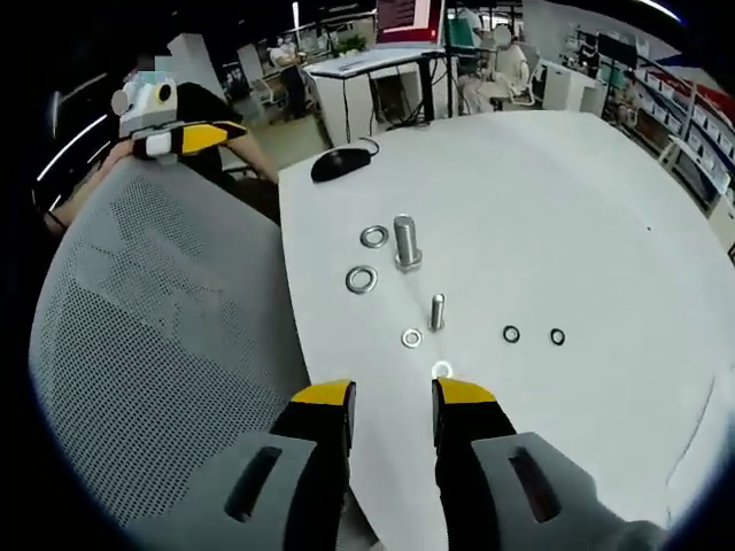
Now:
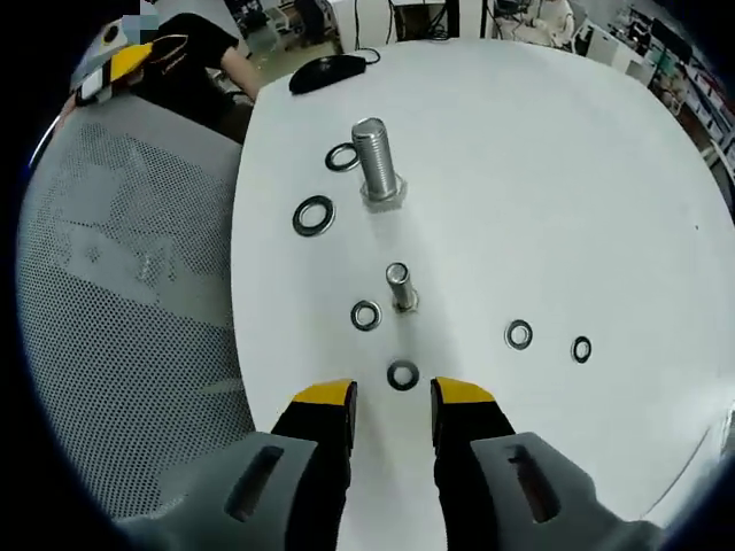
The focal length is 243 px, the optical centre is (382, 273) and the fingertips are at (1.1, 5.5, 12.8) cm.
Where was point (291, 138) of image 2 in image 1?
[325, 222]
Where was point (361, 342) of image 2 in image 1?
[411, 356]
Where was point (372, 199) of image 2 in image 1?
[403, 265]
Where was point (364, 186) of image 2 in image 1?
[396, 257]
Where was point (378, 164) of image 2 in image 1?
[408, 243]
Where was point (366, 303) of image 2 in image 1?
[411, 329]
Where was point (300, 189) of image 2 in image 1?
[344, 261]
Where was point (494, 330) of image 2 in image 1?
[493, 334]
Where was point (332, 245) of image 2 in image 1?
[378, 298]
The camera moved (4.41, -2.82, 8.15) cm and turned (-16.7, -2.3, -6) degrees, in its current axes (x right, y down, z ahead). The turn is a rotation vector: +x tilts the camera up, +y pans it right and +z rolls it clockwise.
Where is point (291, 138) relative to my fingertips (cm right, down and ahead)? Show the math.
Match in image 1: (325, 222)
Lens distortion: too large to triangulate
Depth by eye: about 22.2 cm
Right of the camera: about -10.0 cm
Down from the camera: about -14.8 cm
From the fingertips = (right, down, depth) - fingertips = (-10.0, -14.8, 22.2) - (1.1, 5.5, 12.8) = (-11.1, -20.3, 9.4) cm
Would closing now pinch that exact spot? no
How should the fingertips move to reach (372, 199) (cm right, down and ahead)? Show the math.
Match in image 1: (403, 265)
Lens distortion: small
Without the rotation = (403, 265) rotated by (16.7, 2.3, 6) degrees = (419, 194)
Parallax in x = 419 - 372 = 47 px
Pixels from centre = 419 - 382 = 37 px
Depth = (focal length * move right - pixels from centre * move ahead) / parallax = (243 * 4.41 - 37 * 8.15) / 47 = (1071.63 - 301.55) / 47 = 770.08 / 47 = 16.4 cm
Right of the camera: about -0.7 cm
Down from the camera: about -5.2 cm
From the fingertips = (right, down, depth) - fingertips = (-0.7, -5.2, 16.4) - (1.1, 5.5, 12.8) = (-1.8, -10.7, 3.6) cm
Would closing now pinch that exact spot? no
